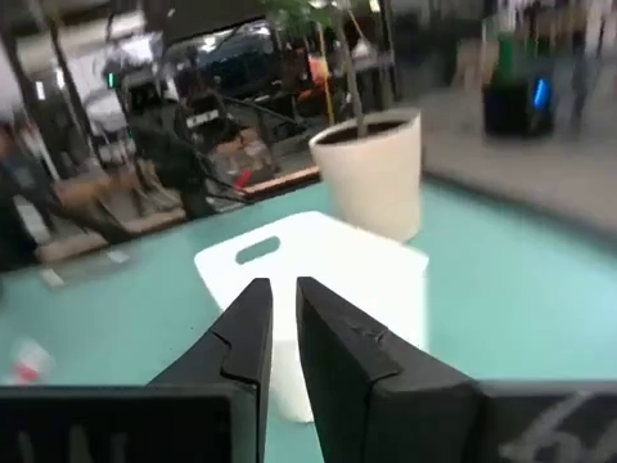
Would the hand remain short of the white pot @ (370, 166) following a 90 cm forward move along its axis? no
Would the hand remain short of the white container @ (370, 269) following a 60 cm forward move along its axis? no
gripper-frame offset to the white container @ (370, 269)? 9.1 cm right, 10.3 cm down, 22.8 cm forward
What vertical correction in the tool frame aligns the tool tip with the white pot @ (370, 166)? 4.0 cm down
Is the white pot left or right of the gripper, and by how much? 11.7 cm right
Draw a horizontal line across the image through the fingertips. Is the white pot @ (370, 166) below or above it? above
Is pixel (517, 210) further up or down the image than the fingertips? up
